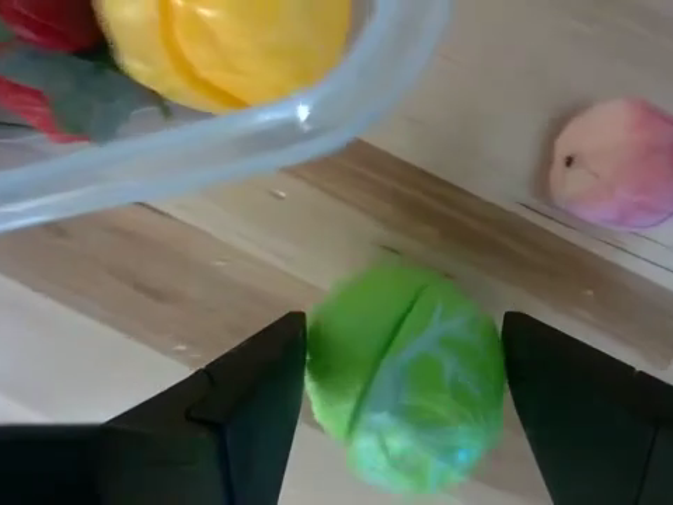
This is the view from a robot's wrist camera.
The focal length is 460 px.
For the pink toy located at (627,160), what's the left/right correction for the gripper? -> right: 1.7 in
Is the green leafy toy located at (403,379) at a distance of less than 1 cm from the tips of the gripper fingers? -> no
